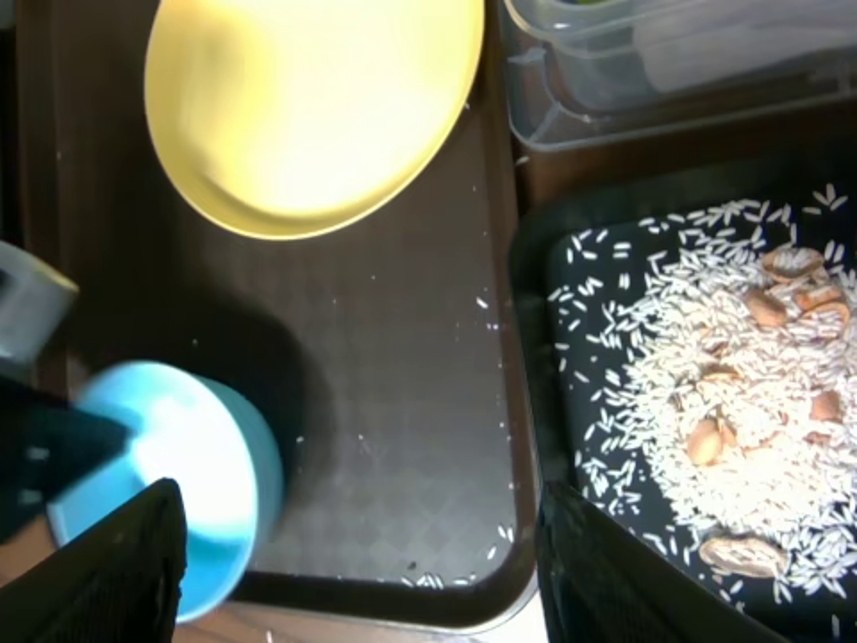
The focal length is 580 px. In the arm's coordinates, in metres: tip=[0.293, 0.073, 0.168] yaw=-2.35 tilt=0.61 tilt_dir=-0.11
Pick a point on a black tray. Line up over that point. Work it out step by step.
Black tray: pixel (781, 177)
Where the gripper would land: (513, 412)
Gap right in the image ≈ 0.100 m
Gap up in the image ≈ 0.093 m
Image right, in the arm's axes = (cos(yaw), sin(yaw)) = (cos(-2.35), sin(-2.35)) = (-0.703, -0.711)
Image up, in the arm's axes = (-sin(yaw), cos(yaw)) = (0.711, -0.703)
Move = gap right × image right + gap up × image up = 0.100 × (-0.703, -0.711) + 0.093 × (0.711, -0.703) = (-0.004, -0.136) m
Target = tip + move = (0.293, 0.073) + (-0.004, -0.136) = (0.289, -0.063) m
Length of the move = √((-0.004)² + (-0.136)²) = 0.136 m
Already lined up (within 0.02 m)? 0.136 ≥ 0.02, so no
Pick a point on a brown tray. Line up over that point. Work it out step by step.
Brown tray: pixel (336, 324)
Where the gripper would land: (513, 412)
Gap right in the image ≈ -0.085 m
Gap up in the image ≈ 0.039 m
Image right, in the arm's axes = (cos(yaw), sin(yaw)) = (cos(-2.35), sin(-2.35)) = (-0.703, -0.711)
Image up, in the arm's axes = (-sin(yaw), cos(yaw)) = (0.711, -0.703)
Move = gap right × image right + gap up × image up = -0.085 × (-0.703, -0.711) + 0.039 × (0.711, -0.703) = (0.087, 0.033) m
Target = tip + move = (0.293, 0.073) + (0.087, 0.033) = (0.380, 0.106) m
Length of the move = √(0.087² + 0.033²) = 0.093 m
Already lined up (within 0.02 m)? 0.093 ≥ 0.02, so no
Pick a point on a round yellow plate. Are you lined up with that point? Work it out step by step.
Round yellow plate: pixel (309, 90)
Where the gripper would land: (513, 412)
Gap right in the image ≈ -0.100 m
Gap up in the image ≈ 0.160 m
Image right, in the arm's axes = (cos(yaw), sin(yaw)) = (cos(-2.35), sin(-2.35)) = (-0.703, -0.711)
Image up, in the arm's axes = (-sin(yaw), cos(yaw)) = (0.711, -0.703)
Move = gap right × image right + gap up × image up = -0.100 × (-0.703, -0.711) + 0.160 × (0.711, -0.703) = (0.184, -0.041) m
Target = tip + move = (0.293, 0.073) + (0.184, -0.041) = (0.477, 0.032) m
Length of the move = √(0.184² + (-0.041)²) = 0.189 m
Lined up (within 0.02 m)? 0.189 ≥ 0.02, so no
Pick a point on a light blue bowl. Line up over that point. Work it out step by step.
Light blue bowl: pixel (202, 443)
Where the gripper would land: (513, 412)
Gap right in the image ≈ -0.160 m
Gap up in the image ≈ -0.024 m
Image right, in the arm's axes = (cos(yaw), sin(yaw)) = (cos(-2.35), sin(-2.35)) = (-0.703, -0.711)
Image up, in the arm's axes = (-sin(yaw), cos(yaw)) = (0.711, -0.703)
Move = gap right × image right + gap up × image up = -0.160 × (-0.703, -0.711) + (-0.024) × (0.711, -0.703) = (0.095, 0.131) m
Target = tip + move = (0.293, 0.073) + (0.095, 0.131) = (0.388, 0.204) m
Length of the move = √(0.095² + 0.131²) = 0.162 m
Already lined up (within 0.02 m)? 0.162 ≥ 0.02, so no
